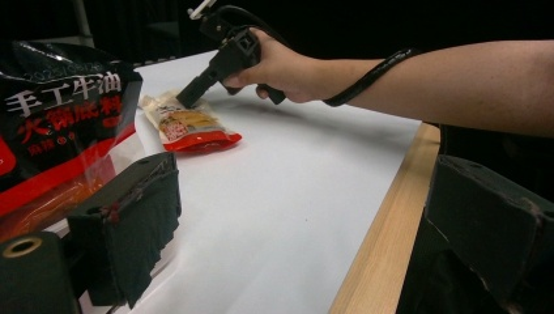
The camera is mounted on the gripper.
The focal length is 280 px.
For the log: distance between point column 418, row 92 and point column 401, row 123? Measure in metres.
approximately 0.164 meters
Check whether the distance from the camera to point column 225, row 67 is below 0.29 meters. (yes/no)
no
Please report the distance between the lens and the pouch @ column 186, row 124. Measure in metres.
approximately 0.342 meters
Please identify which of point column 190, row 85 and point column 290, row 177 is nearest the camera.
point column 290, row 177
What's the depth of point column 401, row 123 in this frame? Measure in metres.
approximately 0.464 meters
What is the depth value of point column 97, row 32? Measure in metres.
approximately 2.065 meters
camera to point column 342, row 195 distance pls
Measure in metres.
approximately 0.295 meters
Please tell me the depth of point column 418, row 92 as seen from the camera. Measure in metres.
approximately 0.309 meters
